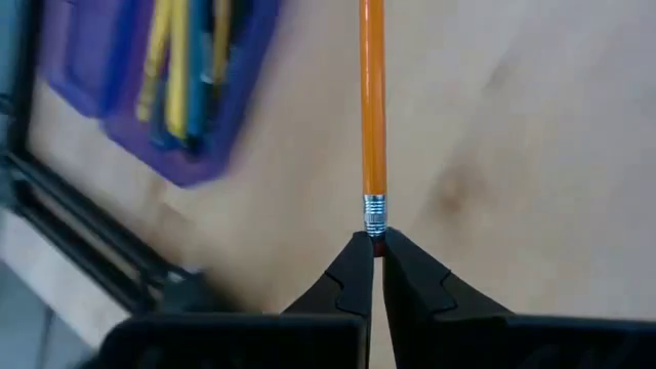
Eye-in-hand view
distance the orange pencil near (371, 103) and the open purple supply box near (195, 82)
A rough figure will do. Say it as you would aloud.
two hundred fifty-four millimetres

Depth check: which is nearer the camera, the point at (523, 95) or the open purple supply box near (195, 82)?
the point at (523, 95)

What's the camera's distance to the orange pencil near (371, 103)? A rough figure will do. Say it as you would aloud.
ninety-nine millimetres

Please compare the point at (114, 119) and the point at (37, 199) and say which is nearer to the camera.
the point at (114, 119)

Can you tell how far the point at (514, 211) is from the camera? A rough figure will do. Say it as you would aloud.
two hundred twenty-nine millimetres

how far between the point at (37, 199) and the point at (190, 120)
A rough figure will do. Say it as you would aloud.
two hundred eighty-six millimetres

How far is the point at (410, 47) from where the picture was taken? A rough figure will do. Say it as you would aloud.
two hundred forty-five millimetres

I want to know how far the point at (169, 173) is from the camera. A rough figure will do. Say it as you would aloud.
three hundred thirty-nine millimetres

